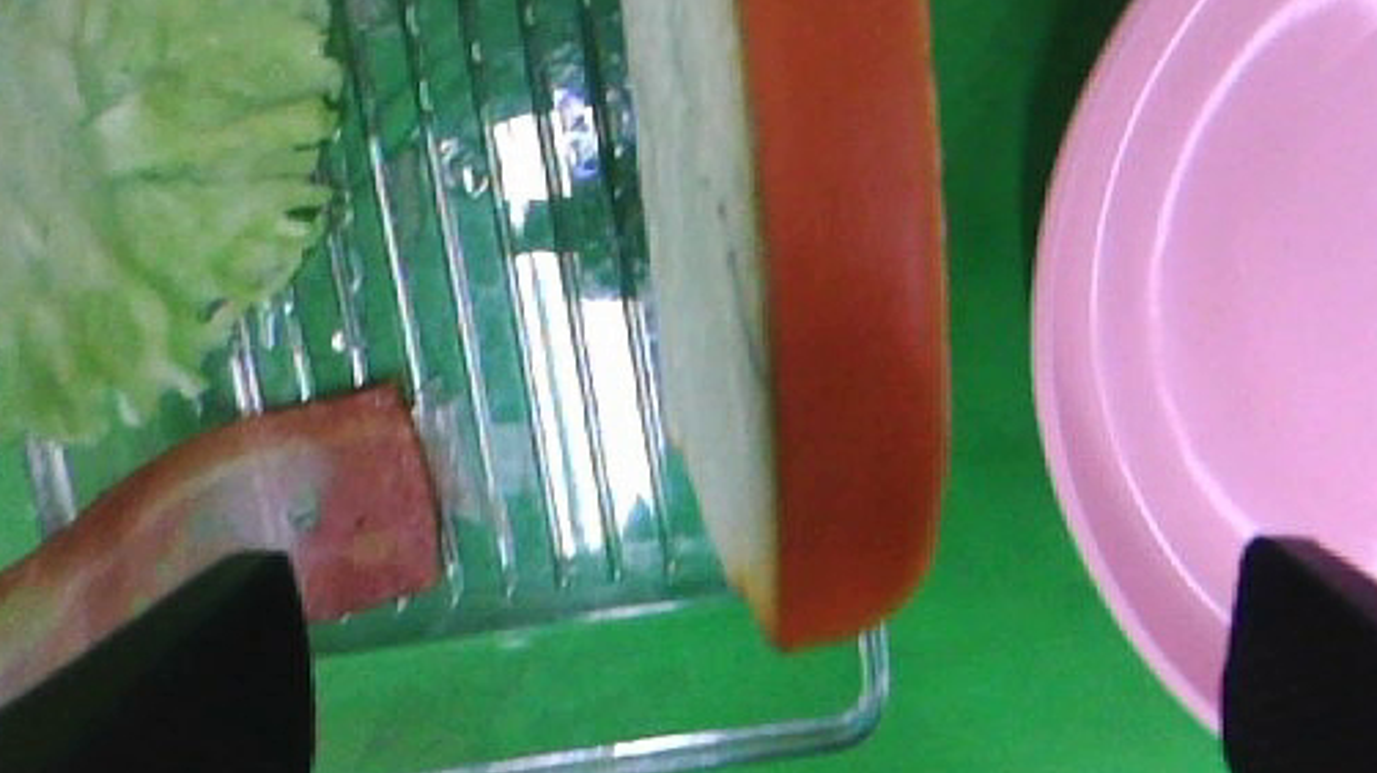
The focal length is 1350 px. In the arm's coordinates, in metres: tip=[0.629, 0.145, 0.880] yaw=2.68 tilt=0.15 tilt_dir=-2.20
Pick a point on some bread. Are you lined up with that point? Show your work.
Bread: at (799, 179)
Where the gripper would land: (757, 558)
Offset right in the image ~ 0.004 m
Offset up in the image ~ 0.040 m
Image right, in the arm's axes = (cos(yaw), sin(yaw)) = (cos(2.68), sin(2.68)) = (-0.895, 0.445)
Image up, in the arm's axes = (-sin(yaw), cos(yaw)) = (-0.445, -0.895)
Move = offset right * image right + offset up * image up = 0.004 * (-0.895, 0.445) + 0.040 * (-0.445, -0.895) = (-0.021, -0.034) m
Target = tip + move = (0.629, 0.145) + (-0.021, -0.034) = (0.608, 0.111) m
Distance to move = sqrt((-0.021)**2 + (-0.034)**2) = 0.040 m
Lined up (within 0.02 m)? 0.040 >= 0.02, so no
